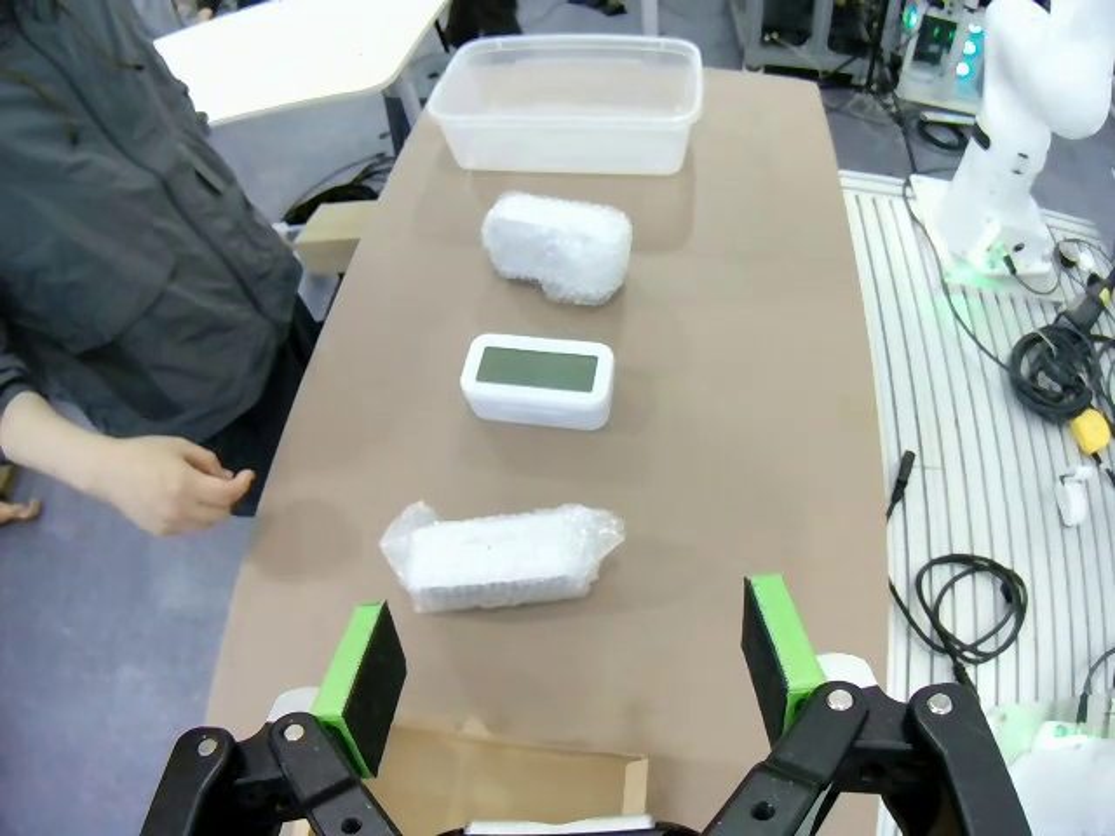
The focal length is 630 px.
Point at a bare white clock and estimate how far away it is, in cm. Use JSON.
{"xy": [540, 378], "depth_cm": 56.9}
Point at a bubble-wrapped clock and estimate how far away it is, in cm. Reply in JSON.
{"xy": [502, 558], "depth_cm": 46.2}
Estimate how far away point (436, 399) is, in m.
0.622
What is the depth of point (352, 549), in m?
0.556
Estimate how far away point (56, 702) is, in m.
1.345
